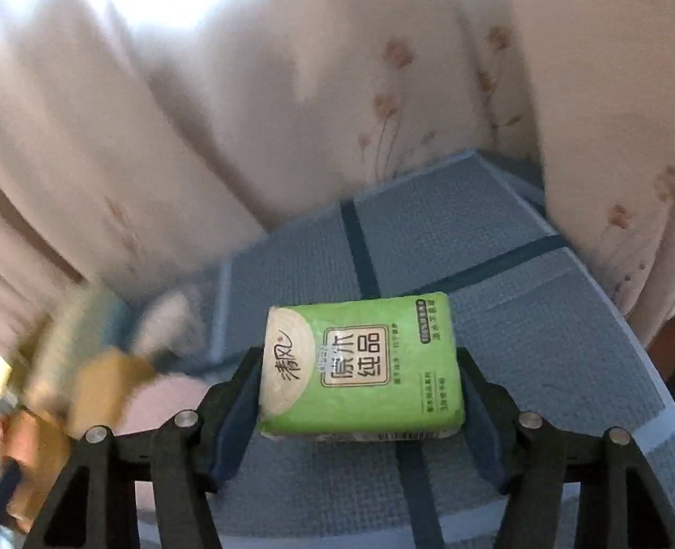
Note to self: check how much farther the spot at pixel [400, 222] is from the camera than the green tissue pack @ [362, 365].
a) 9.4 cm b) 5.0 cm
a
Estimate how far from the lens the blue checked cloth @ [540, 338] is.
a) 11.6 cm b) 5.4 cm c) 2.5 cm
a
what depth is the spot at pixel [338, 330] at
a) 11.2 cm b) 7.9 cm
a
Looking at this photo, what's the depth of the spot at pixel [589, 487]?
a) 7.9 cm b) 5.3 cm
b
